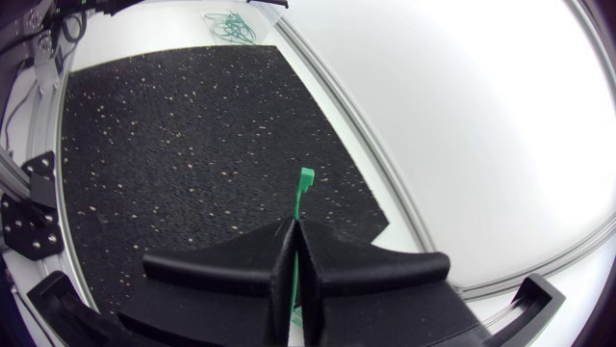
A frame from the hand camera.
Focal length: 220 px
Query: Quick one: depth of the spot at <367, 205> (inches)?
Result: Around 18.9 in
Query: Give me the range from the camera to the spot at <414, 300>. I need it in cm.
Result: Around 3.3 cm
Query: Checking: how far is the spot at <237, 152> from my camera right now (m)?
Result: Around 0.378 m
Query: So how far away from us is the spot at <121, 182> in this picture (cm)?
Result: Around 25.0 cm
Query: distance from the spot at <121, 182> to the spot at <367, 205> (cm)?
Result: Around 48.7 cm
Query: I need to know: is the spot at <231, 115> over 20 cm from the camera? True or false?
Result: True
